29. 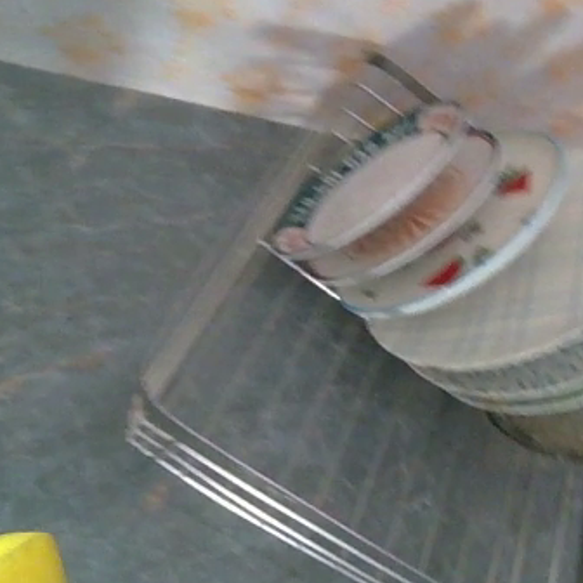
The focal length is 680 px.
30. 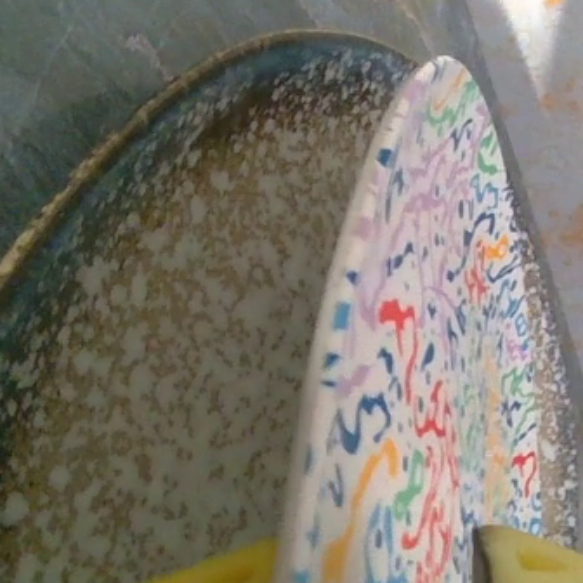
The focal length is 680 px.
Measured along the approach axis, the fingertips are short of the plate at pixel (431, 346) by 0.035 m.
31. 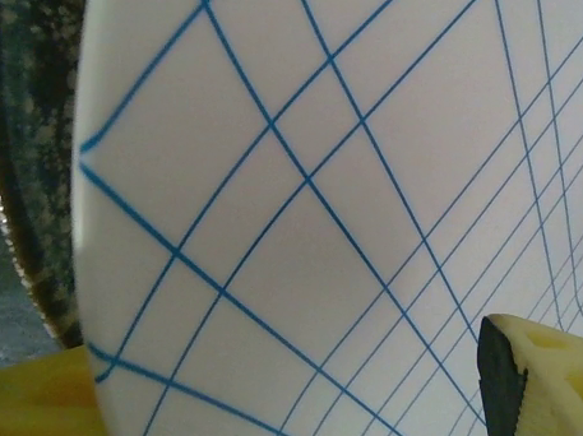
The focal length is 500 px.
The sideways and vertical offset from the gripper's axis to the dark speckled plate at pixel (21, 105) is 0.044 m to the left and 0.048 m up.
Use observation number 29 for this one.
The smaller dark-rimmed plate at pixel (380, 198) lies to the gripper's left.
